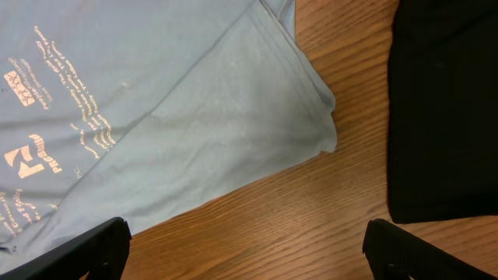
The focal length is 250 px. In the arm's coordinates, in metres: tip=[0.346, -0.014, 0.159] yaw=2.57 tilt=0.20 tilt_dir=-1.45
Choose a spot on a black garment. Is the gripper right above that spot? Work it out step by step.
Black garment: at (443, 57)
Going straight down, the gripper lands at: (269, 130)
Offset right in the image ≈ 0.145 m
Offset up in the image ≈ 0.068 m
Image right, in the arm's axes = (cos(yaw), sin(yaw)) = (cos(2.57), sin(2.57)) = (-0.841, 0.541)
Image up, in the arm's axes = (-sin(yaw), cos(yaw)) = (-0.541, -0.841)
Move = offset right · image right + offset up · image up = 0.145 · (-0.841, 0.541) + 0.068 · (-0.541, -0.841) = (-0.159, 0.021) m
New position = tip + move = (0.346, -0.014) + (-0.159, 0.021) = (0.187, 0.007) m
Length of the move = √((-0.159)² + 0.021²) = 0.160 m
Lined up (within 0.02 m)? 0.160 ≥ 0.02, so no
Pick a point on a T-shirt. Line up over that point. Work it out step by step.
T-shirt: at (166, 97)
Going straight down, the gripper lands at: (269, 130)
Offset right in the image ≈ -0.106 m
Offset up in the image ≈ 0.030 m
Image right, in the arm's axes = (cos(yaw), sin(yaw)) = (cos(2.57), sin(2.57)) = (-0.841, 0.541)
Image up, in the arm's axes = (-sin(yaw), cos(yaw)) = (-0.541, -0.841)
Move = offset right · image right + offset up · image up = -0.106 · (-0.841, 0.541) + 0.030 · (-0.541, -0.841) = (0.073, -0.083) m
New position = tip + move = (0.346, -0.014) + (0.073, -0.083) = (0.419, -0.097) m
Length of the move = √(0.073² + (-0.083)²) = 0.111 m
Already lined up (within 0.02 m)? 0.111 ≥ 0.02, so no
